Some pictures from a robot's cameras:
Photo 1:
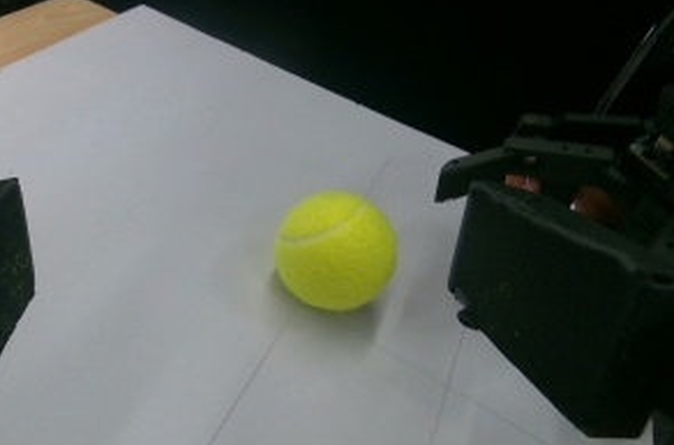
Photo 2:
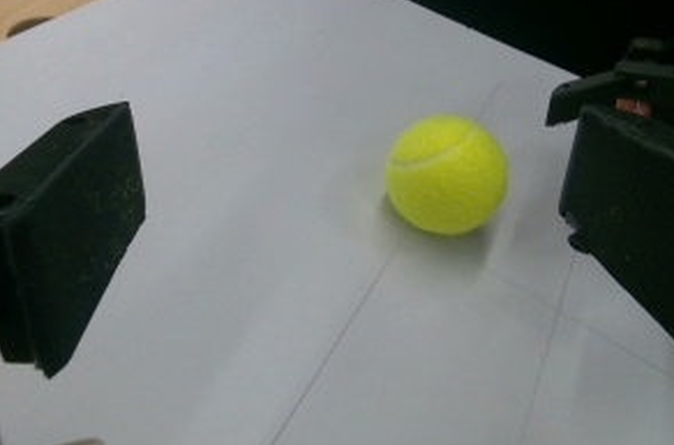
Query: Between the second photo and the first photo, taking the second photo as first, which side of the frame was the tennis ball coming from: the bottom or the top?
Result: The top
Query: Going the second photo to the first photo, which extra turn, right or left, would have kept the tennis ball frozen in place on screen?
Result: Left
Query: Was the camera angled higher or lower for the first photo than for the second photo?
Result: Higher
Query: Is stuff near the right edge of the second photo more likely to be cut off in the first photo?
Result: No
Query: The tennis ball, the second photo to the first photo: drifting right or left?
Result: Left
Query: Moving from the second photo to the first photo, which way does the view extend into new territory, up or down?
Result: Up
